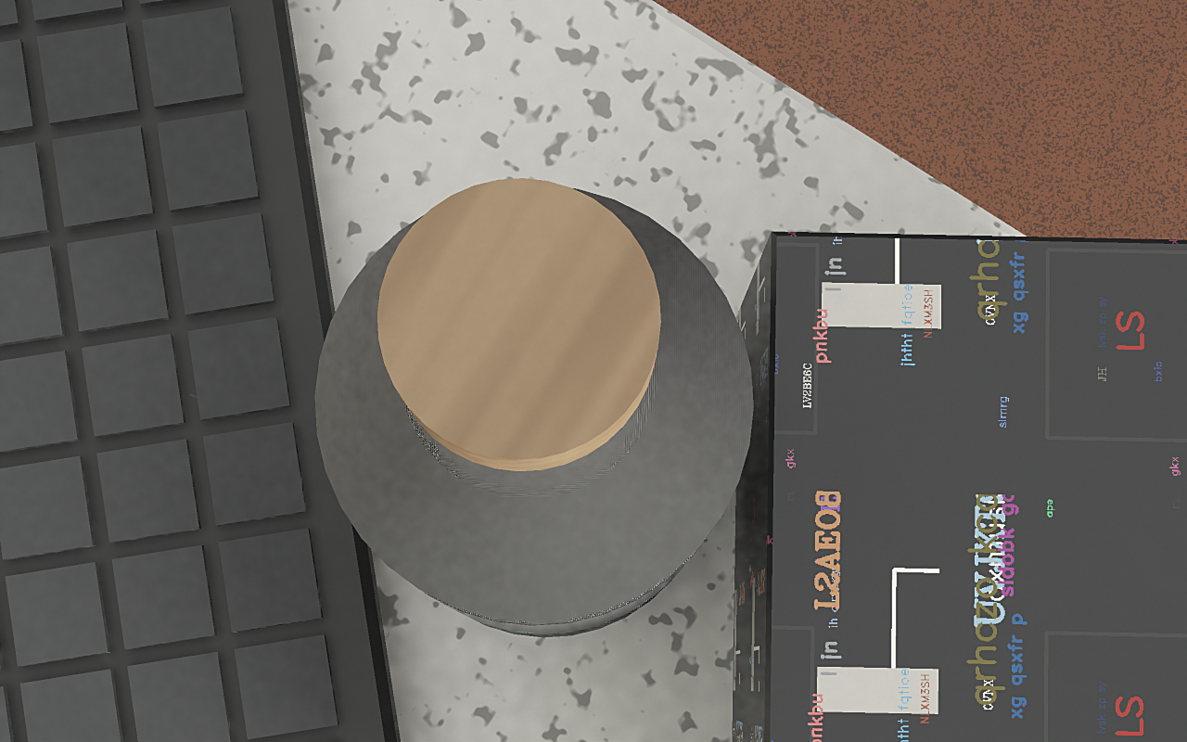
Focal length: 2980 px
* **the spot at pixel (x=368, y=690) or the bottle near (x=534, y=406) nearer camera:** The bottle near (x=534, y=406)
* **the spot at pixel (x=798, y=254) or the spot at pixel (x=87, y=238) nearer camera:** The spot at pixel (x=798, y=254)
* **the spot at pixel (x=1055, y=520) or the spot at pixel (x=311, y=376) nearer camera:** The spot at pixel (x=1055, y=520)
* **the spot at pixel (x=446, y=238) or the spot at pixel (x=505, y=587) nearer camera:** The spot at pixel (x=446, y=238)
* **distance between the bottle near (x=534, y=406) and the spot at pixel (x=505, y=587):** 84 millimeters
